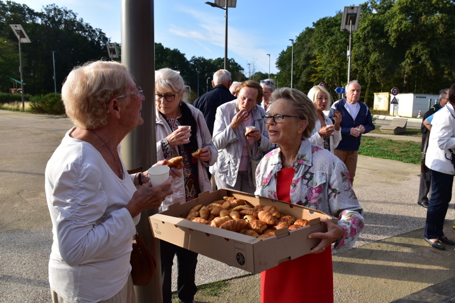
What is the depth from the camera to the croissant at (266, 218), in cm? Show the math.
Edge pixels: (258, 212), (274, 221)
True size across the line of sight: about 11.1 cm
Size in pixels = sqrt((274 - 258)^2 + (221 - 212)^2) = 18 px
Focal length: about 330 px
Depth = focal length * true size / size in pixels = 330 * 11.1 / 18 = 203.5 cm
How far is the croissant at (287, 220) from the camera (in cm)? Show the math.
Edge pixels: (280, 217), (294, 222)
True size across the line of sight: about 8.2 cm
Size in pixels = sqrt((294 - 280)^2 + (222 - 217)^2) = 15 px
Depth = focal length * true size / size in pixels = 330 * 8.2 / 15 = 180.4 cm
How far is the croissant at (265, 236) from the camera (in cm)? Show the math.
Edge pixels: (257, 238), (271, 236)
True size across the line of sight: about 7.5 cm
Size in pixels = sqrt((271 - 257)^2 + (238 - 236)^2) = 14 px
Depth = focal length * true size / size in pixels = 330 * 7.5 / 14 = 176.8 cm
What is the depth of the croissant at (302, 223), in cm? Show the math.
Edge pixels: (294, 221), (308, 224)
True size across the line of sight: about 7.8 cm
Size in pixels = sqrt((308 - 294)^2 + (224 - 221)^2) = 14 px
Depth = focal length * true size / size in pixels = 330 * 7.8 / 14 = 183.9 cm
